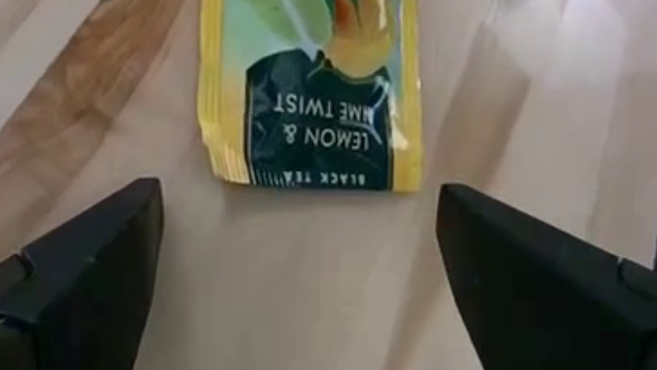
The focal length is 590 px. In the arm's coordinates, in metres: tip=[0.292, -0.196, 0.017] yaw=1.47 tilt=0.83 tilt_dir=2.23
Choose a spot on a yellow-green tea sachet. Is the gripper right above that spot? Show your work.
Yellow-green tea sachet: at (311, 85)
Spot straight below the gripper: (265, 214)
Error right in the image ~ 0.010 m
Error up in the image ~ 0.028 m
Image right, in the arm's axes = (cos(yaw), sin(yaw)) = (cos(1.47), sin(1.47)) = (0.101, 0.995)
Image up, in the arm's axes = (-sin(yaw), cos(yaw)) = (-0.995, 0.101)
Move = error right * image right + error up * image up = 0.010 * (0.101, 0.995) + 0.028 * (-0.995, 0.101) = (-0.027, 0.013) m
Target = tip + move = (0.292, -0.196) + (-0.027, 0.013) = (0.265, -0.183) m
Length of the move = sqrt((-0.027)**2 + 0.013**2) = 0.030 m
Lined up (within 0.02 m)? 0.030 >= 0.02, so no
